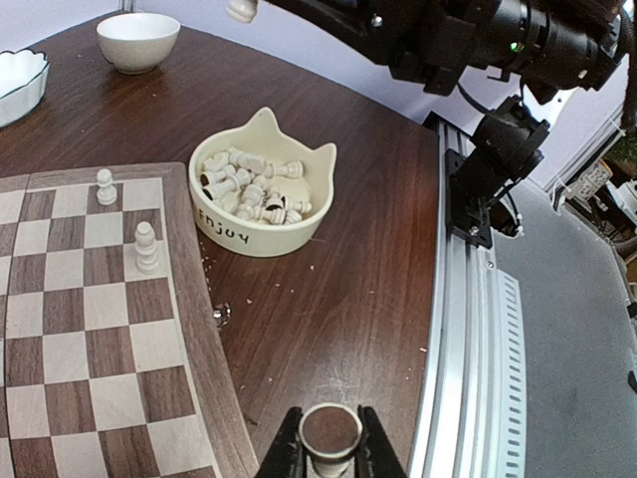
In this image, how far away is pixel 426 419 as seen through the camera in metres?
0.234

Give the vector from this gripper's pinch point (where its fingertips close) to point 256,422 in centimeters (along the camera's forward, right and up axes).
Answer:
(10.2, -4.7, -6.0)

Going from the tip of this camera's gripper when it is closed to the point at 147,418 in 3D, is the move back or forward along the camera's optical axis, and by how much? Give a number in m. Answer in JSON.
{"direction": "forward", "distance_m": 0.059}

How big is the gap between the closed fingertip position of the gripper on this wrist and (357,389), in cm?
15.0

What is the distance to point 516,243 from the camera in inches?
17.00

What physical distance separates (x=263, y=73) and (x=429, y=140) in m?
0.290

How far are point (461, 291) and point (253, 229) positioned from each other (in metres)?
0.223

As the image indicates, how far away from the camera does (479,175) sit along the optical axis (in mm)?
407

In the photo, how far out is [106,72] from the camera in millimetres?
350

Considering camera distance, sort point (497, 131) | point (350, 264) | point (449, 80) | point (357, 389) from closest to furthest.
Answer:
point (449, 80), point (357, 389), point (350, 264), point (497, 131)

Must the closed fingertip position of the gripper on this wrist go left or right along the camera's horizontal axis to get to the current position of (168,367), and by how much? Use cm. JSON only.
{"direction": "left", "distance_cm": 9.4}

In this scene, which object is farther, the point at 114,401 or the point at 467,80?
the point at 467,80

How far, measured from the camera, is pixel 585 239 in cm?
56.9

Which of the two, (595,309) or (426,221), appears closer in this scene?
(426,221)

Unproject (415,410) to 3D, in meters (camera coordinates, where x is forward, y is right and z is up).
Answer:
(0.237, 0.069, -0.127)

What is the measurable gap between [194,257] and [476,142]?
0.350 metres

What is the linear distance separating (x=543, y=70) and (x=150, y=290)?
0.281 meters

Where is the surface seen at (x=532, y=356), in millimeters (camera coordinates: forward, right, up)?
(314, 230, -120)

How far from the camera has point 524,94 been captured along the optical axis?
1.067ft

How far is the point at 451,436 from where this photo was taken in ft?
0.759

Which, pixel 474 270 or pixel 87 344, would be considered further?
pixel 474 270

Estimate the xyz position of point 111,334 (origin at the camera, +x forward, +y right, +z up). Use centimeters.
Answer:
(17.0, -13.0, -5.1)

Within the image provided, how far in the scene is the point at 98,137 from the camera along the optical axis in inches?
11.04

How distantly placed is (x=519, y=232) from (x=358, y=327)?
32.9 cm

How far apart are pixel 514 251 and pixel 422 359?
250 millimetres

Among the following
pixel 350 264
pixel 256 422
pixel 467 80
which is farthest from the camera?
pixel 467 80

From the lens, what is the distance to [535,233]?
0.476 metres
